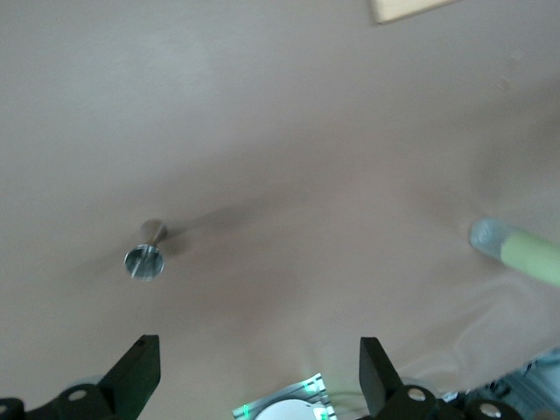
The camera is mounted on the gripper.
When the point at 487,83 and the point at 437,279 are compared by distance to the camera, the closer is the point at 487,83.
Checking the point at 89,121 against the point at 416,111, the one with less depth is the point at 89,121.
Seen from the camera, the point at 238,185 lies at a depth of 55.4 cm.
